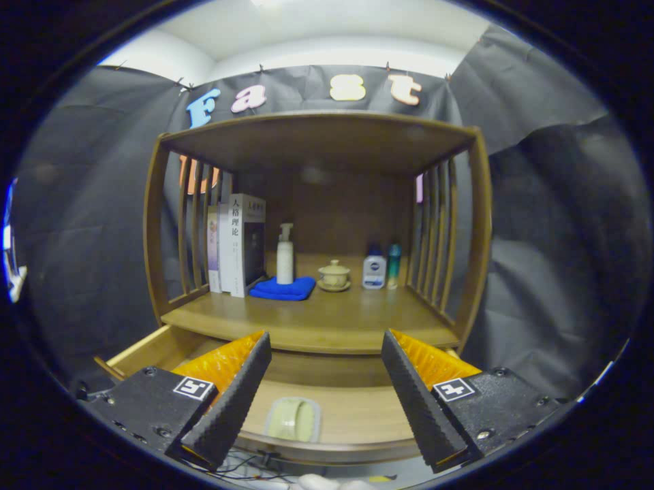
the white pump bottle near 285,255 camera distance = 583 mm.
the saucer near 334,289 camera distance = 548 mm.
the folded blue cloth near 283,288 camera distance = 494 mm.
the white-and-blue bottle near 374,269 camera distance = 582 mm.
